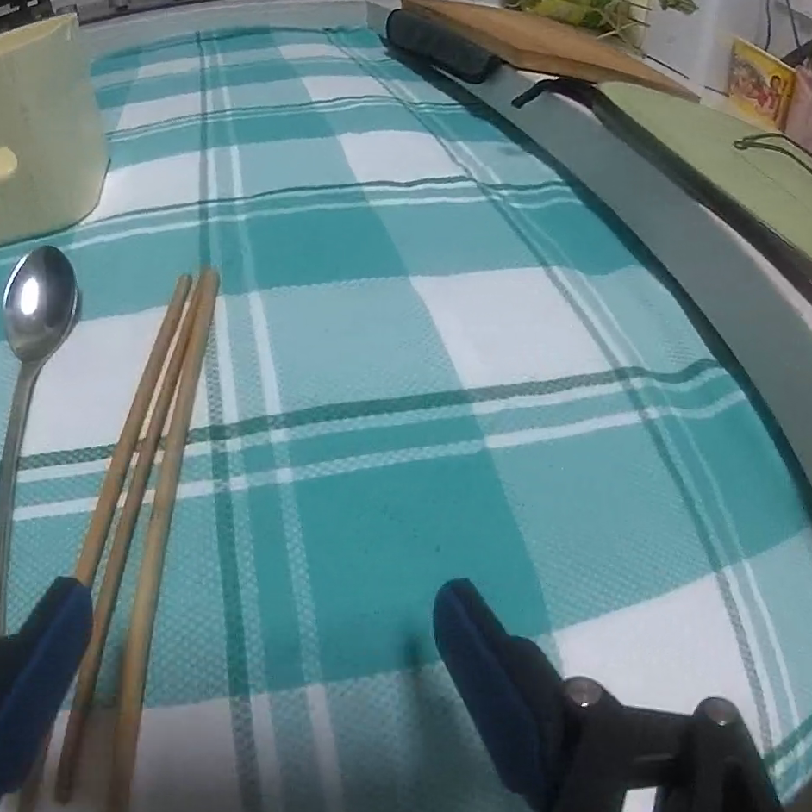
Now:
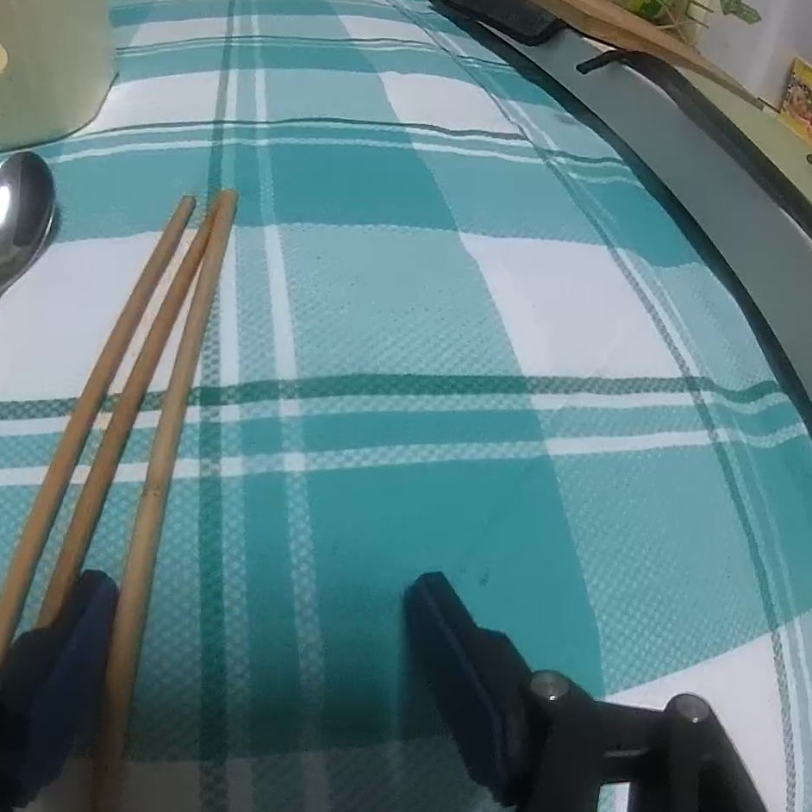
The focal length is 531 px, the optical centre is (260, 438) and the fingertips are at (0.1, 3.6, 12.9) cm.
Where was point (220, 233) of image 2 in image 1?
[212, 302]
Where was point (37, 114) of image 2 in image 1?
[47, 208]
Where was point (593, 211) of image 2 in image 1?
[532, 236]
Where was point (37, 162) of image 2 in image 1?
[56, 254]
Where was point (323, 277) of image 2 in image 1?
[298, 330]
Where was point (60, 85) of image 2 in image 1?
[64, 181]
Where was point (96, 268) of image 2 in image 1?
[116, 340]
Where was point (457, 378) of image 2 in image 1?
[409, 398]
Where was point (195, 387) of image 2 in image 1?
[203, 427]
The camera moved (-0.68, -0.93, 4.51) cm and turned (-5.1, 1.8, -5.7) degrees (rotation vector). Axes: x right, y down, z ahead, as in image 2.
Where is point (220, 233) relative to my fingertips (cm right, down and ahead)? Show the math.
In image 1: (212, 302)
Lens distortion: too large to triangulate
Depth by eye ~ 18.7 cm
Right of the camera ~ -1.5 cm
Down from the camera ~ -7.6 cm
Offset = (right, down, depth) - fingertips = (-1.5, -7.6, 18.7) - (0.1, 3.6, 12.9) = (-1.6, -11.2, 5.8) cm
Between the fingers? no
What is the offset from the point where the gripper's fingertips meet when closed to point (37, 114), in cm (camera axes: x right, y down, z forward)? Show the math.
In image 1: (47, 208)
Lens distortion: too large to triangulate
Depth by eye ~ 22.0 cm
Right of the camera ~ -11.6 cm
Down from the camera ~ -16.8 cm
Offset = (right, down, depth) - fingertips = (-11.6, -16.8, 22.0) - (0.1, 3.6, 12.9) = (-11.7, -20.4, 9.1) cm
Between the fingers? no
